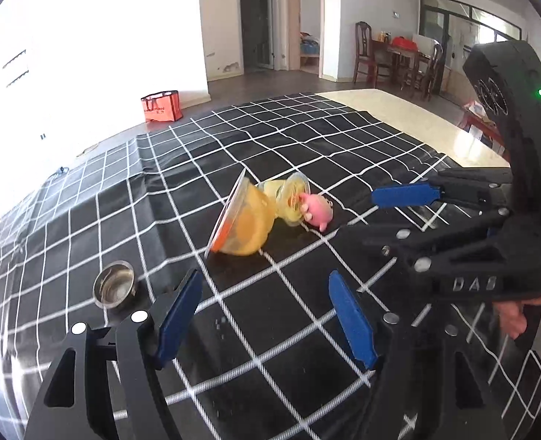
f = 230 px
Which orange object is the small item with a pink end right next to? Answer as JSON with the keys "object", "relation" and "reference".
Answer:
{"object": "small item with a pink end", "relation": "next to", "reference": "orange cup"}
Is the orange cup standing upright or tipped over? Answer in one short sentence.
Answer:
The orange cup is tipped over on its side.
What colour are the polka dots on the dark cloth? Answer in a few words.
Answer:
No dots; it has white grid lines.
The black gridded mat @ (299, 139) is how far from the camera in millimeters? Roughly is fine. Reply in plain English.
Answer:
The camera's distance to the black gridded mat @ (299, 139) comes out to 323mm.
